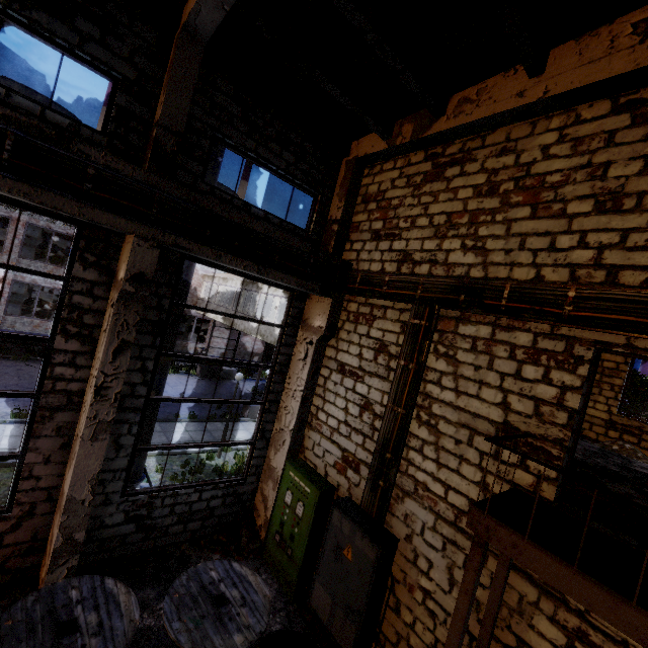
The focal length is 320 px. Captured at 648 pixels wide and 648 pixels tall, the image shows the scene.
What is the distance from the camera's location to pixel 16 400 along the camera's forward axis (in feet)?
43.7

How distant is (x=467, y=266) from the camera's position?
588 centimetres

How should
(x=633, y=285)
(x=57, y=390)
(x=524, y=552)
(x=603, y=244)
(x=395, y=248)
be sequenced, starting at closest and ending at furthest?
(x=524, y=552), (x=633, y=285), (x=603, y=244), (x=57, y=390), (x=395, y=248)

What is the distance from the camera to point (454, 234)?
244 inches

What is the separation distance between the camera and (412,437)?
6051 millimetres

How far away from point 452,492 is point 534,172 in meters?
5.43

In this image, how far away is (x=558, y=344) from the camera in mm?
4633

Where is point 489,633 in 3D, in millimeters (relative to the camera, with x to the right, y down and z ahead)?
(2251, 4207, 4406)

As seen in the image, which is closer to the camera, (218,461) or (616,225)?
(616,225)

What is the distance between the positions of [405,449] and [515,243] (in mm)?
4099

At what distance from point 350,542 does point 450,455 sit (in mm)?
2516

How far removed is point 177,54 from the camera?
216 inches

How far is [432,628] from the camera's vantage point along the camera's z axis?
5.17m

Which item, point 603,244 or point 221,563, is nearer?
point 603,244

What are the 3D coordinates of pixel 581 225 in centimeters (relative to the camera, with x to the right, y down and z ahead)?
(373, -143, 469)

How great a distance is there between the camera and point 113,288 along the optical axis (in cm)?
570

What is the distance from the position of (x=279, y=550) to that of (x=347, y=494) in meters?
2.18

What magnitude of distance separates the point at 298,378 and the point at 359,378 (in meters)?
1.79

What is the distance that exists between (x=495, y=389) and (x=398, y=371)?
5.95 ft

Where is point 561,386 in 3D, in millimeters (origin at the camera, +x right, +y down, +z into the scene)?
(3309, 868, 4516)

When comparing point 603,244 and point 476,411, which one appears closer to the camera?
point 603,244

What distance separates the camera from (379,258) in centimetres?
753

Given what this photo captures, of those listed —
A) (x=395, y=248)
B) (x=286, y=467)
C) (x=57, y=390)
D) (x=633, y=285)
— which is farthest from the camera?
(x=286, y=467)
